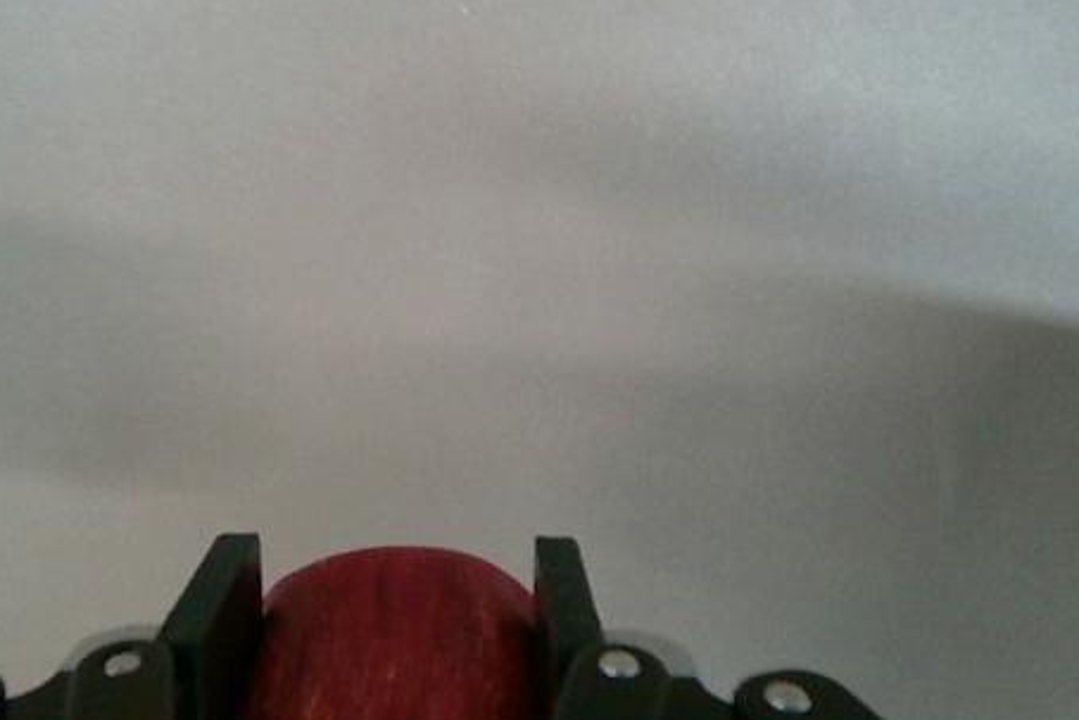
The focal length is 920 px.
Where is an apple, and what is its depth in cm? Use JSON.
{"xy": [386, 673], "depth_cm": 12.1}
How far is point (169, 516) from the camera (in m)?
0.339
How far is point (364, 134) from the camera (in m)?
0.306
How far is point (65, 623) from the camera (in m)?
0.349
